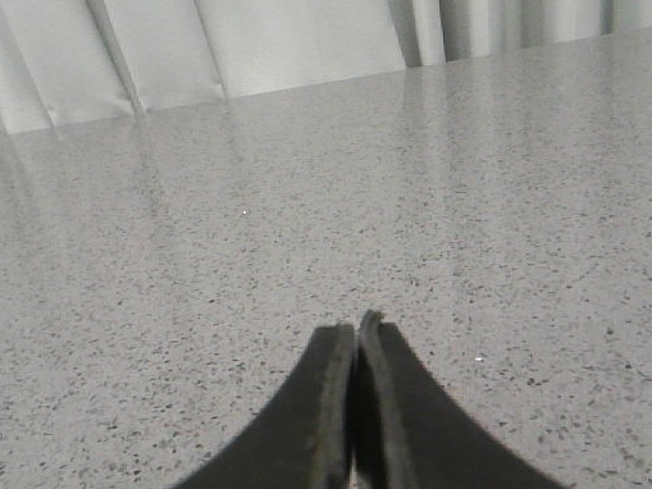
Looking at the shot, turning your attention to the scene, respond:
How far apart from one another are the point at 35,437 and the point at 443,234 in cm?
20.2

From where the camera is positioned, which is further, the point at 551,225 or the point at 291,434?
the point at 551,225

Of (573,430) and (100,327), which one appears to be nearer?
(573,430)

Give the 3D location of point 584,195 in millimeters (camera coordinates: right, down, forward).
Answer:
(141, -27, 337)

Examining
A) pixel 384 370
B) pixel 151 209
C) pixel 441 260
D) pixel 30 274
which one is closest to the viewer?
pixel 384 370

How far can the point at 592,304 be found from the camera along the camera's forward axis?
0.25 meters

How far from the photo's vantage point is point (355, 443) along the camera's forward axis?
0.338 feet

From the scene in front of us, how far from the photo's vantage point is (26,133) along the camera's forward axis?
0.68 m

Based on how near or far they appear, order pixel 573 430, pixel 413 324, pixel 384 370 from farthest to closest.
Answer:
pixel 413 324 → pixel 573 430 → pixel 384 370

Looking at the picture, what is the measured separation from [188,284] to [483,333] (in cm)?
15.4

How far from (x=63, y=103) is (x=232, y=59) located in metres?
0.17

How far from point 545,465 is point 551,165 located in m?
0.24

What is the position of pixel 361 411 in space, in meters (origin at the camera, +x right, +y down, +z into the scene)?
(0.006, 0.026, 0.100)

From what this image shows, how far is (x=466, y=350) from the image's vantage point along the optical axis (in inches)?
9.42

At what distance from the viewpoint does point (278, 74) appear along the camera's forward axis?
65.7 cm

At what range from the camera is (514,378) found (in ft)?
0.73

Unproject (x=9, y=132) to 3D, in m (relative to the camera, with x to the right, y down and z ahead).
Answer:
(-0.327, -0.116, 0.667)

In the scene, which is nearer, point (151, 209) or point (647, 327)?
point (647, 327)

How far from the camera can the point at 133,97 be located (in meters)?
0.65

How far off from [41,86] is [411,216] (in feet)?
1.49

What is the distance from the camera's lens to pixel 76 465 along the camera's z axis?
0.734 feet

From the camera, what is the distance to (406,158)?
434 mm

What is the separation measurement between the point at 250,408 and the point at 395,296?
0.08 metres
